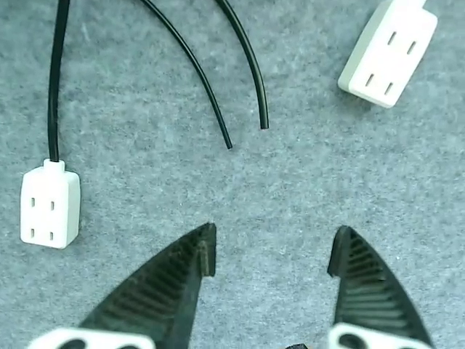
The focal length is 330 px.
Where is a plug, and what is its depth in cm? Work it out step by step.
Pixel: (393, 43)
Endpoints: (362, 33), (418, 62)
Apparent size = sqrt((418 - 362)^2 + (62 - 33)^2) = 63 px
Actual size: about 3.3 cm
Depth = focal length * actual size / apparent size = 330 * 3.3 / 63 = 17.3 cm
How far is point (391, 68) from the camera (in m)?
0.170
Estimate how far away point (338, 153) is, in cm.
20.9
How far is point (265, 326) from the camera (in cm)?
26.0
